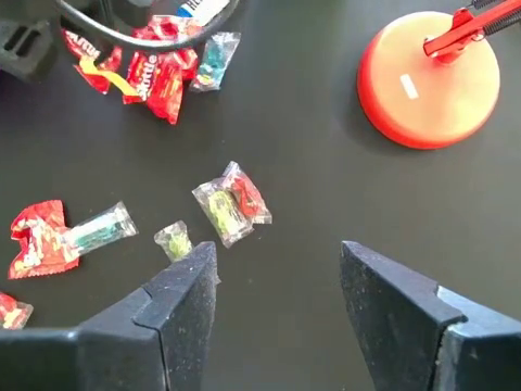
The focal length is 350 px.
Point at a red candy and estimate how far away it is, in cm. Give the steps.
Location: (39, 228)
Edge pixels: (33, 205), (45, 275)
Span in pixels = √((45 - 33)² + (275 - 205)²) = 71 px
Real span ≈ 7.3 cm
Depth = focal length × real span / span in pixels = 350 × 7.3 / 71 = 36.0 cm
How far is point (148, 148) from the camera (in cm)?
38.4
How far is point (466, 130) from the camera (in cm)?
36.4
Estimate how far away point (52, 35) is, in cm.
23.8
